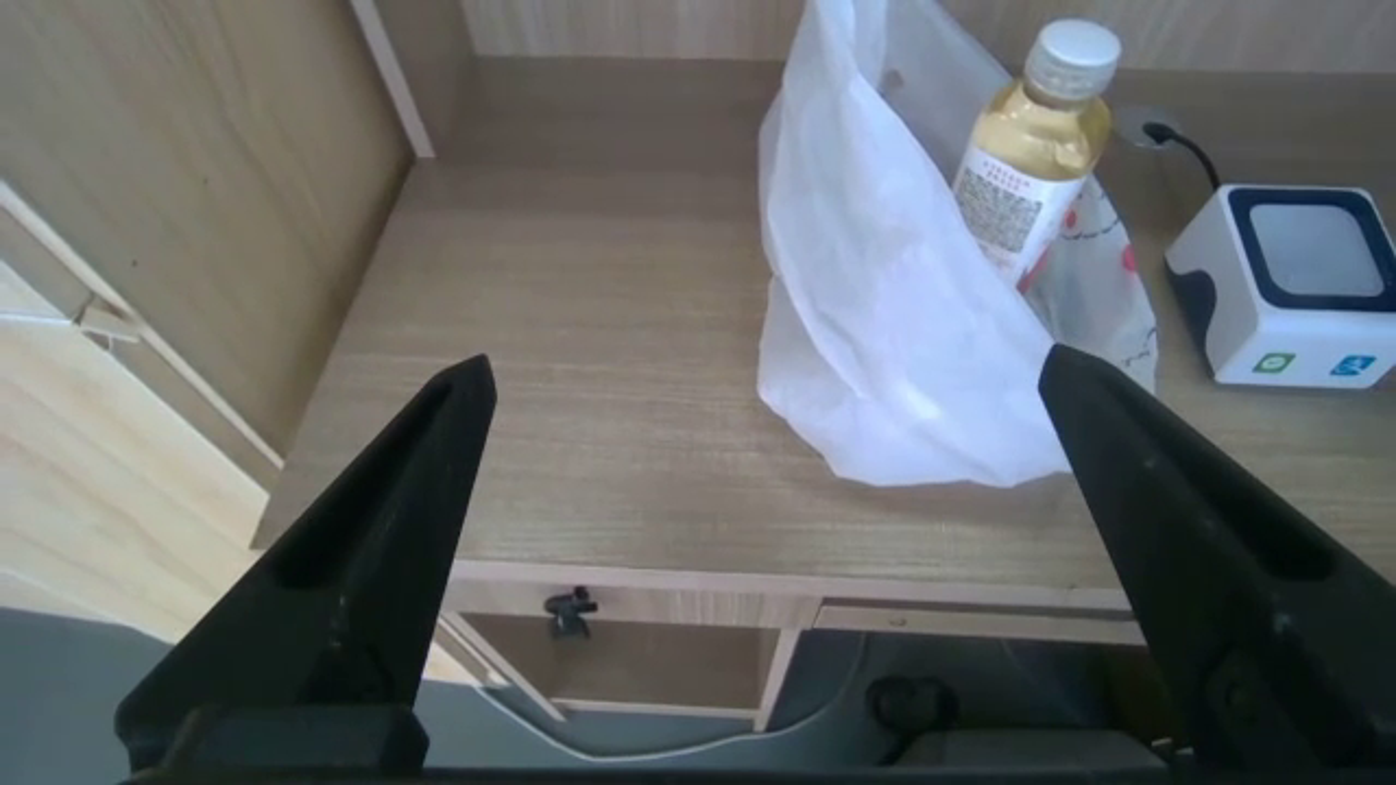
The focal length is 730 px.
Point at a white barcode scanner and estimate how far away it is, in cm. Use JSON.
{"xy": [1281, 260], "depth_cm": 40.6}
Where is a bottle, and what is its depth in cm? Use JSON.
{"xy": [1039, 134], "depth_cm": 34.6}
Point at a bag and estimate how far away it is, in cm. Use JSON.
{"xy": [904, 339], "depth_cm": 35.2}
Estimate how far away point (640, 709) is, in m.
0.91
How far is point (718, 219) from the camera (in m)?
0.51
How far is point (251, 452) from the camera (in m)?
0.45
